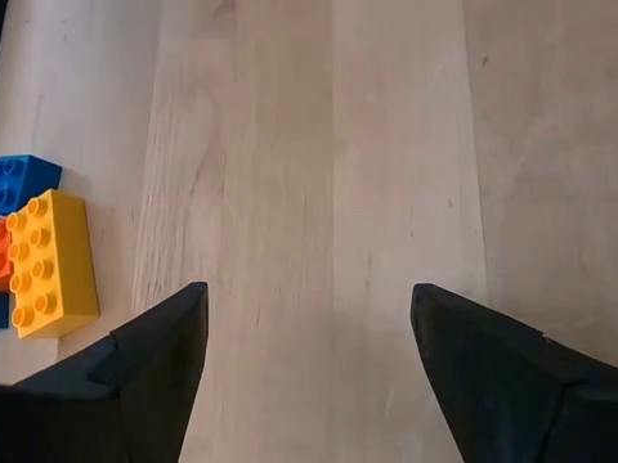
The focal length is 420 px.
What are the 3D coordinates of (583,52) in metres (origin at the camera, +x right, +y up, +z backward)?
(0.078, 0.052, -0.126)

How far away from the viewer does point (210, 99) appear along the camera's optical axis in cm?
18.3

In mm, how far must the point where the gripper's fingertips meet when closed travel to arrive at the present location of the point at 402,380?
40

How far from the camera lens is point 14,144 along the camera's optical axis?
24.3cm

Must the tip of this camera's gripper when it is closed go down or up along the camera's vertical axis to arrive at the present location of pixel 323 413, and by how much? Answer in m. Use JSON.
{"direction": "down", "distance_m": 0.038}

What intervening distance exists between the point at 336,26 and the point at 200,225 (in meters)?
0.095

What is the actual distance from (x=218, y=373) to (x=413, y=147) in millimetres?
106

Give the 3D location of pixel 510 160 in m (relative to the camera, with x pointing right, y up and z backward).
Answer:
(0.059, 0.021, -0.127)

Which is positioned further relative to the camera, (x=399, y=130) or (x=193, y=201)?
(x=193, y=201)

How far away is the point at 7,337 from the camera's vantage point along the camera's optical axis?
0.207 metres

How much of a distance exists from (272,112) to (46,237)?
0.379 feet

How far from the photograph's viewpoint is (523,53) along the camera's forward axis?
0.133 meters

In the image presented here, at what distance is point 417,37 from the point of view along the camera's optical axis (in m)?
0.148

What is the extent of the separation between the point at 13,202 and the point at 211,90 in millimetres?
117

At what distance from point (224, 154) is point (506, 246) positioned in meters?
0.110

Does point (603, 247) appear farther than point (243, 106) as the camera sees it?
No

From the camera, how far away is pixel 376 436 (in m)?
0.125

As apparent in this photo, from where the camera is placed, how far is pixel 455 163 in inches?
5.27

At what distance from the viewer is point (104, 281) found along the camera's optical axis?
186 mm

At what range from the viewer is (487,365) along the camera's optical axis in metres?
0.077

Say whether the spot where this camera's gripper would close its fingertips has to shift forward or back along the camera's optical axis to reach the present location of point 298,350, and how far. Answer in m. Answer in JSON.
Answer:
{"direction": "forward", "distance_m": 0.031}

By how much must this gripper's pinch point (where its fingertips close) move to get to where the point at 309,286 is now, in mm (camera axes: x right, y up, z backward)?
(-1, 1, -35)

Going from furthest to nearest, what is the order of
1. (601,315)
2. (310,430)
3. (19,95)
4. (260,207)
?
1. (19,95)
2. (260,207)
3. (310,430)
4. (601,315)

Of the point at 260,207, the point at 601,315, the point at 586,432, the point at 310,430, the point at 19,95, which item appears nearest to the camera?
the point at 586,432

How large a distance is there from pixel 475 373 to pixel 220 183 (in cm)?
12.1

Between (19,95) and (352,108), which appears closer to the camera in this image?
(352,108)

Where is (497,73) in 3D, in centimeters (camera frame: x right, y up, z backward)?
(5.8, 4.9, -13.5)
